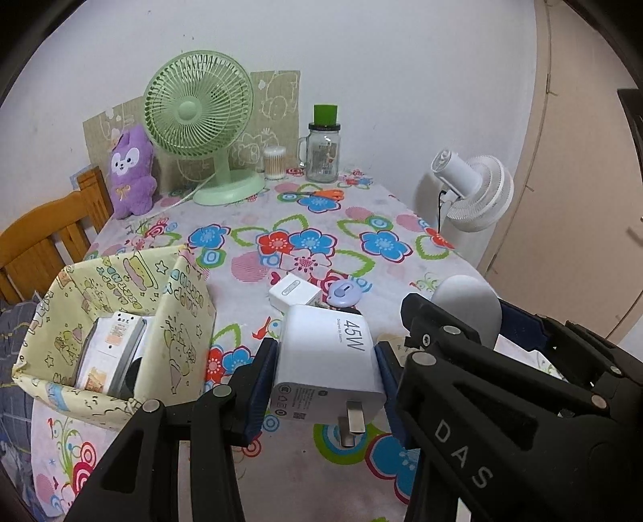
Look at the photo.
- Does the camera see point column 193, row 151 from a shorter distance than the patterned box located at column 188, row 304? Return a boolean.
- false
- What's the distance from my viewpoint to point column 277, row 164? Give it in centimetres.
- The estimated depth of point column 277, row 164 from the camera is 54.2 cm.
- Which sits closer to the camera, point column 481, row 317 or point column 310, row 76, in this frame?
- Of point column 481, row 317 and point column 310, row 76, the one in front from the camera's view is point column 481, row 317.
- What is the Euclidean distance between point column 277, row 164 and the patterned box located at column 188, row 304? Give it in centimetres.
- In the real scene, point column 277, row 164 and the patterned box located at column 188, row 304 are separated by 46.6 cm, point to point.
